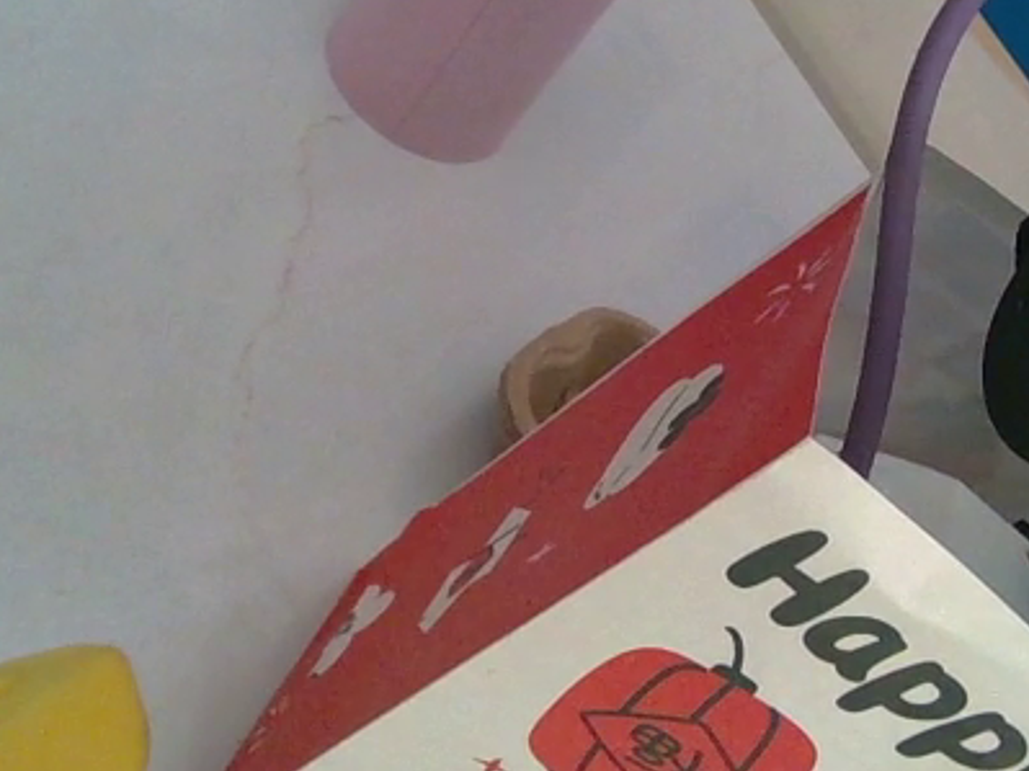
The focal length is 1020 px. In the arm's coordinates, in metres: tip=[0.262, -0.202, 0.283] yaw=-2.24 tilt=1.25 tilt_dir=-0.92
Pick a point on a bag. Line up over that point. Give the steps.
Bag: at (664, 684)
Spot straight below the gripper: below the picture
Offset right in the picture: about 0.049 m
Offset up in the picture: about 0.031 m
Picture right, in the arm's axes = (cos(yaw), sin(yaw)) = (cos(-2.24), sin(-2.24)) = (-0.620, -0.784)
Picture up, in the arm's axes = (-sin(yaw), cos(yaw)) = (0.784, -0.620)
Move = offset right * picture right + offset up * picture up = 0.049 * (-0.620, -0.784) + 0.031 * (0.784, -0.620) = (-0.006, -0.058) m
Goal = tip + move = (0.262, -0.202) + (-0.006, -0.058) = (0.256, -0.260) m
Distance to move = sqrt((-0.006)^2 + (-0.058)^2) = 0.058 m
Already lined up (within 0.02 m)? 0.058 >= 0.02, so no
